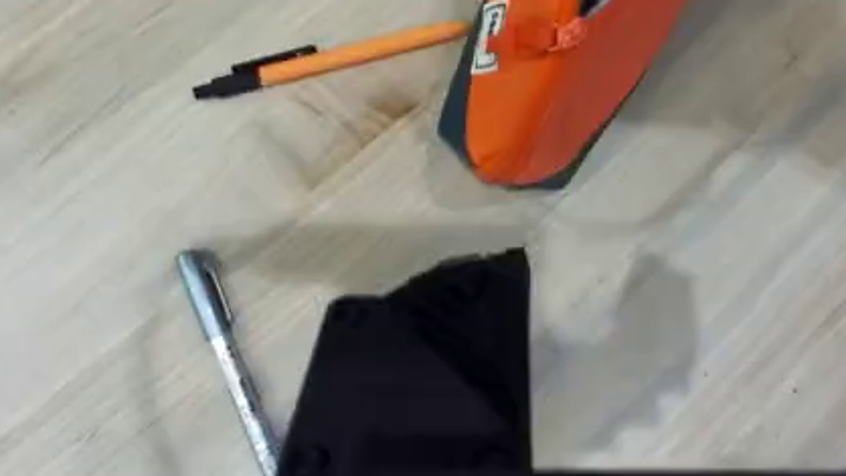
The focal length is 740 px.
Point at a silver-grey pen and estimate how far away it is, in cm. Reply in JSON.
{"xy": [199, 270], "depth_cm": 36.1}
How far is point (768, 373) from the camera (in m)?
0.427
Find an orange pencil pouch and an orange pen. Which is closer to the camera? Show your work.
Orange pencil pouch: at (581, 11), depth ≈ 34.5 cm
Orange pen: at (298, 63), depth ≈ 38.1 cm
Comparison: 34.5 < 38.1
Answer: orange pencil pouch
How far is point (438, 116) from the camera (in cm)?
40.1
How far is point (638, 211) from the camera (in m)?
0.420
